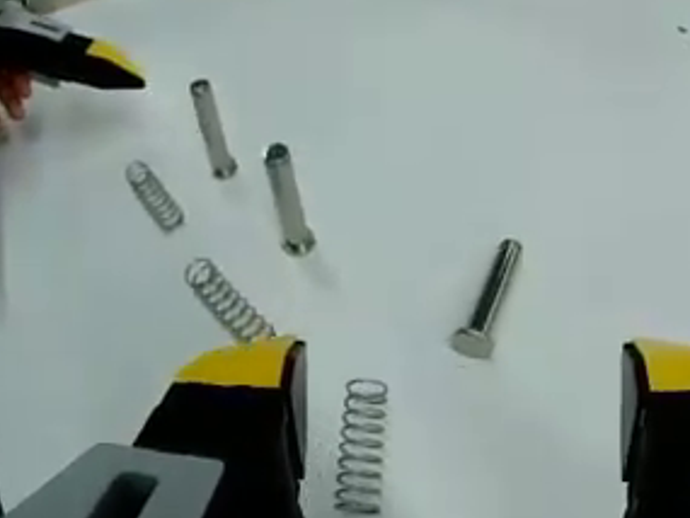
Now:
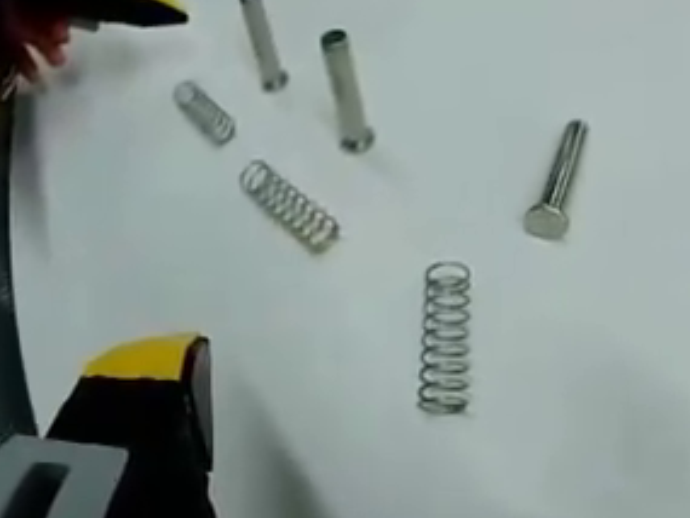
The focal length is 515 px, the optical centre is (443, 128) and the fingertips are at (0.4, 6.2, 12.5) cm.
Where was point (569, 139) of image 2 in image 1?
[501, 261]
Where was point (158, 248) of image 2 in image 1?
[106, 329]
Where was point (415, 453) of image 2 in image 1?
out of view
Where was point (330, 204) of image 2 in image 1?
[268, 311]
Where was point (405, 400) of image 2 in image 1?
[324, 501]
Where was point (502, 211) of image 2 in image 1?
[429, 328]
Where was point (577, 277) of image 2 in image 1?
[495, 397]
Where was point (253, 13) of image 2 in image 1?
[203, 106]
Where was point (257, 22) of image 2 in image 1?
[208, 115]
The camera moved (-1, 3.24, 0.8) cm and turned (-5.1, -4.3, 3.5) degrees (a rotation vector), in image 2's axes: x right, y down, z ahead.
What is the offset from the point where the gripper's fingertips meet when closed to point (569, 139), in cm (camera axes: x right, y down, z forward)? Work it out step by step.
Same point in image 1: (501, 261)
Lens distortion: small
Without the rotation = (501, 261) rotated by (5.1, 4.3, -3.5) degrees = (546, 209)
Parallax in y = 209 - 139 = 70 px
Pixels from centre = 209 - 128 = 81 px
Depth = (focal length * move down - pixels from centre * move ahead) / parallax = (515 * 3.24 - 81 * 0.8) / 70 = (1668.6 - 64.8) / 70 = 1603.8 / 70 = 22.9 cm
Right of the camera = (x - centre x) * depth / focal length = (569 - 443) * 22.9 / 515 = 5.6 cm
Down from the camera = (y - centre y) * depth / focal length = (139 - 128) * 22.9 / 515 = 0.5 cm
Offset = (right, down, depth) - fingertips = (5.6, 0.5, 22.9) - (0.4, 6.2, 12.5) = (5.2, -5.7, 10.4) cm
Between the fingers? no
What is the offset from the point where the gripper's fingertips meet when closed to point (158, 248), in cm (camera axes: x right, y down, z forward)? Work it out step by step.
Same point in image 1: (106, 329)
Lens distortion: too large to triangulate
Depth by eye ≈ 20.3 cm
Right of the camera ≈ -12.9 cm
Down from the camera ≈ 5.4 cm
Offset = (right, down, depth) - fingertips = (-12.9, 5.4, 20.3) - (0.4, 6.2, 12.5) = (-13.3, -0.8, 7.8) cm
Between the fingers? no
